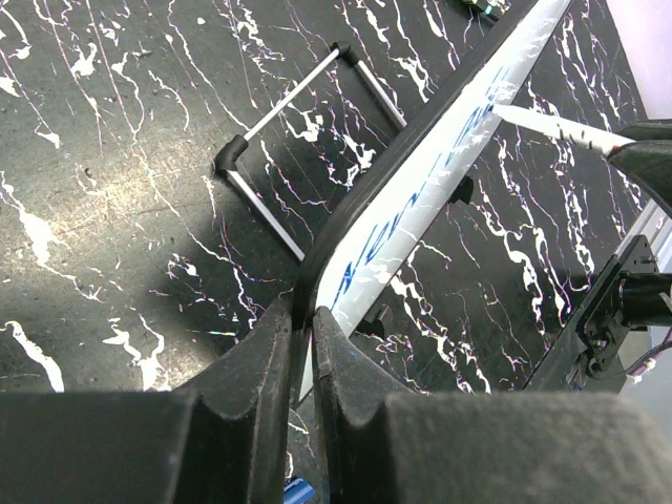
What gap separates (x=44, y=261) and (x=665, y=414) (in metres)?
0.746

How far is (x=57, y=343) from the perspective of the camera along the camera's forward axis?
229 millimetres

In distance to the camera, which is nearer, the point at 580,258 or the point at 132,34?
the point at 132,34

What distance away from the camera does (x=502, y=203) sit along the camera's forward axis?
45.8 centimetres

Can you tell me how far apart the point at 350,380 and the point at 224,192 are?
0.228m

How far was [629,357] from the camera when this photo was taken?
1.906 feet

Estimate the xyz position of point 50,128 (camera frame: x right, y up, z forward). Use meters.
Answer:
(-0.154, 0.067, 0.235)

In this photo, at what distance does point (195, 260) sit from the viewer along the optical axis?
0.276 meters

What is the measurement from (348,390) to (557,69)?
572 millimetres

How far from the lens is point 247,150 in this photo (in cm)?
30.2

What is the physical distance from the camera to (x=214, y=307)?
281 millimetres

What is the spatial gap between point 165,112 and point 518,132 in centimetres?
36.3

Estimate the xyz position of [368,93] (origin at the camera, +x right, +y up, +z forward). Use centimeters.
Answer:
(2.5, 12.7, 36.7)

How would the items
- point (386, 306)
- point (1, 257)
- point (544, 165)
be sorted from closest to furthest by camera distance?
point (1, 257) → point (386, 306) → point (544, 165)

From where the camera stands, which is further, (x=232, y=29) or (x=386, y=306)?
(x=386, y=306)

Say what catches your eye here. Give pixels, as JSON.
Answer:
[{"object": "wire stand", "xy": [288, 98]}]

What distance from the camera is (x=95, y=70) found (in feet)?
0.821

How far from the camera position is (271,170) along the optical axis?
311mm
